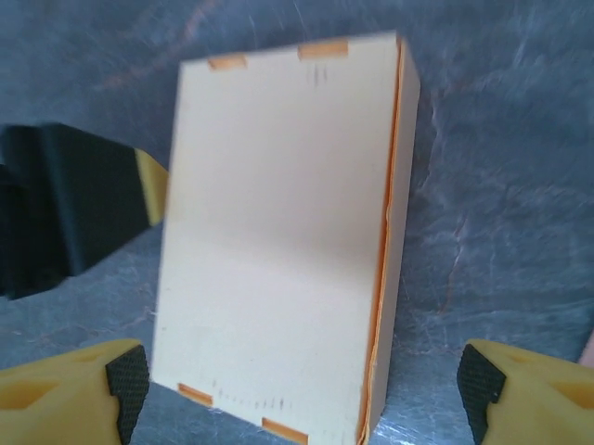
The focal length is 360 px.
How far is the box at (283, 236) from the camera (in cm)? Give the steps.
True size: about 14.9 cm
Endpoints: (264, 427), (303, 45)
Size in pixels = sqrt((303 - 264)^2 + (427 - 45)^2) = 384 px
Depth = focal length * true size / size in pixels = 360 * 14.9 / 384 = 14.0 cm
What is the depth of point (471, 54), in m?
0.15
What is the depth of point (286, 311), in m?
0.14
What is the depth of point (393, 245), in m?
0.14
